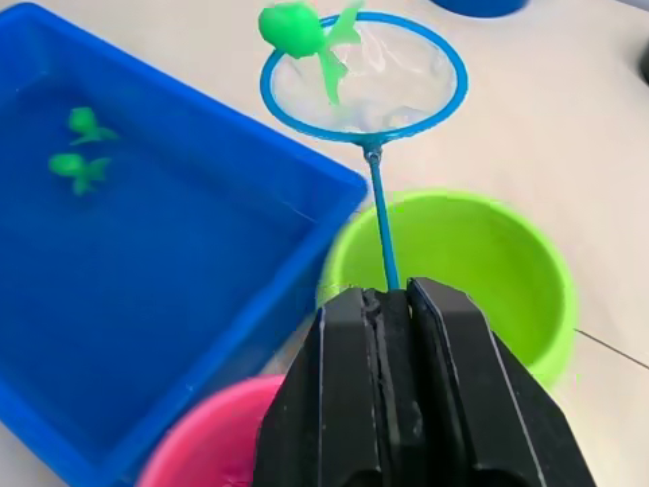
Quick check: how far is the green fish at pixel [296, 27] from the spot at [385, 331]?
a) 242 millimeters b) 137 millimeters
b
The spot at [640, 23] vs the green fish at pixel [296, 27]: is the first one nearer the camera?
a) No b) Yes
a
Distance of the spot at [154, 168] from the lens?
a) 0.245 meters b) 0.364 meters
b
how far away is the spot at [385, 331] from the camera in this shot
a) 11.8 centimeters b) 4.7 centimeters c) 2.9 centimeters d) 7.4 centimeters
d
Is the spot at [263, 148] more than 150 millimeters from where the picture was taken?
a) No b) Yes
b
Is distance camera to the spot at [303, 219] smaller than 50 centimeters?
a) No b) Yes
b
